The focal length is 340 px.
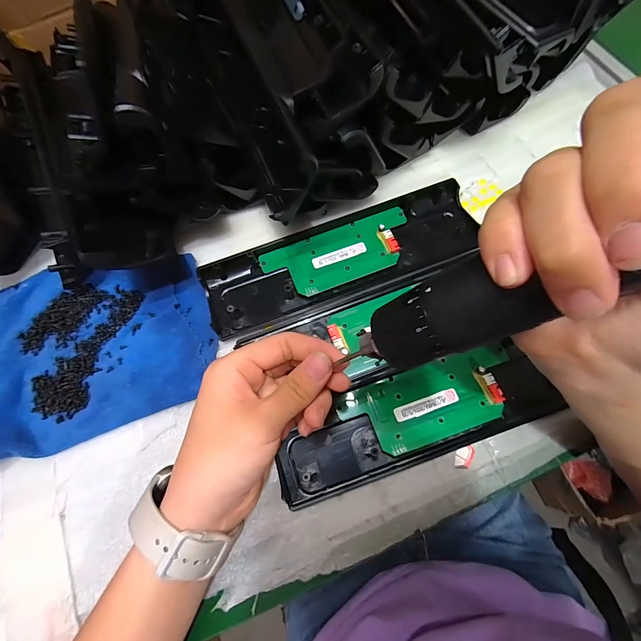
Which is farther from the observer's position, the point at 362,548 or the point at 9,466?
the point at 9,466

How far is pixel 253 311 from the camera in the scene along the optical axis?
298 millimetres

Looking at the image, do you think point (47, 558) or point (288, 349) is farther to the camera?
point (47, 558)

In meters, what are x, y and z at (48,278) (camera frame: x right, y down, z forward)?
(-0.253, -0.039, 0.315)

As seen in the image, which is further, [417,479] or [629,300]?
[417,479]

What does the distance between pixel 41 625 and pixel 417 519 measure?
26.8 centimetres

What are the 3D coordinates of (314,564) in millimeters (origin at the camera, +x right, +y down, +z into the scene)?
(-4, 171, 237)

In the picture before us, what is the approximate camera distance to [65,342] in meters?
0.298

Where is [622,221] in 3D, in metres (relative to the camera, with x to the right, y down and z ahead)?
(0.076, -0.025, 0.086)

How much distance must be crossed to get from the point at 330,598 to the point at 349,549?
7.02 inches

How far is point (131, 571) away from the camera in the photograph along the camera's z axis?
0.180 meters

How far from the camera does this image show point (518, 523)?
373 millimetres

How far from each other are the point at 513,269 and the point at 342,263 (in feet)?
0.657

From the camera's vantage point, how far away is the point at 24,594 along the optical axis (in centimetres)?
23.7

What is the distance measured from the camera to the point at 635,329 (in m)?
0.110

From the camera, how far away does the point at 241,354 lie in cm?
19.9

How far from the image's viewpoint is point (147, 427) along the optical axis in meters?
0.269

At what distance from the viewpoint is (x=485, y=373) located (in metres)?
0.253

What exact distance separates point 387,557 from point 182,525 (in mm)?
296

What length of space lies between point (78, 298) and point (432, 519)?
13.71 inches

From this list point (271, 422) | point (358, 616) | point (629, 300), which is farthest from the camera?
point (358, 616)

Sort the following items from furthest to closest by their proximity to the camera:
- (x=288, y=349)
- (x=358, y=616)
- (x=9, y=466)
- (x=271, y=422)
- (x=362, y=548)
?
(x=358, y=616) > (x=9, y=466) > (x=362, y=548) > (x=288, y=349) > (x=271, y=422)

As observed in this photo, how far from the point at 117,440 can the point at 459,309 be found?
275 millimetres
